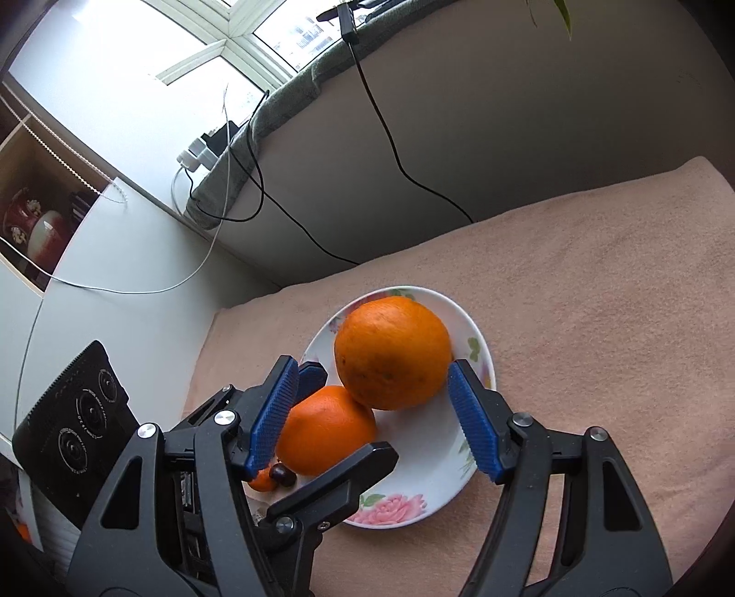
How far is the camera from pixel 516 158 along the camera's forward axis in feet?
0.97

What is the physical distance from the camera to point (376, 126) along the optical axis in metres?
0.30

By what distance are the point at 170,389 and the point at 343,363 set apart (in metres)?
0.50

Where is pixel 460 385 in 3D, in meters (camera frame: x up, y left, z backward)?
(-0.036, -0.034, -0.099)

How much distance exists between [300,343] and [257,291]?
41.4 centimetres

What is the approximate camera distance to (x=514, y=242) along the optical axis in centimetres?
20.3

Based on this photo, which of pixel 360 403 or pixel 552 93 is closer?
pixel 360 403

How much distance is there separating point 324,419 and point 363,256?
38.7 cm

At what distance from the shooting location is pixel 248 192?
1.402 feet

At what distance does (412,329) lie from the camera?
6.30 inches

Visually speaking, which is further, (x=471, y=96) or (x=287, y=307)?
(x=287, y=307)

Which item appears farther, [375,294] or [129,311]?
[129,311]

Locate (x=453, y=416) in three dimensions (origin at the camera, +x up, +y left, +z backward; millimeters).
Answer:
(-81, -53, -162)

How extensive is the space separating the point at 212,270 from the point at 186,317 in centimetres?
13.0

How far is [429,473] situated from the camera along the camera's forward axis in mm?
144

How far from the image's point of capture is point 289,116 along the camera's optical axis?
0.30 m

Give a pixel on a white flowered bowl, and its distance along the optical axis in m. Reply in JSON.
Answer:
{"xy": [432, 487], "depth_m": 0.133}

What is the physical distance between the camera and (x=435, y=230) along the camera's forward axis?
0.43 metres

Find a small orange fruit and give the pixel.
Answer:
(262, 480)
